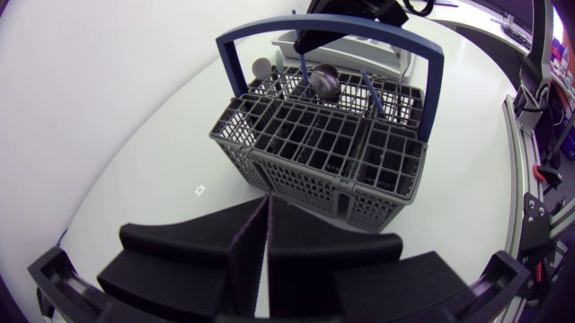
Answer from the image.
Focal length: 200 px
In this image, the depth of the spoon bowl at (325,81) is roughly 0.200 metres.
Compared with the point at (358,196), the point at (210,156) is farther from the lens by 0.214 metres.
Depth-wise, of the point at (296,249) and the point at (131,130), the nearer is the point at (296,249).
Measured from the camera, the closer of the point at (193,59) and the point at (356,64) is the point at (356,64).
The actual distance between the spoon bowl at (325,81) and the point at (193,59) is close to 0.572 metres.
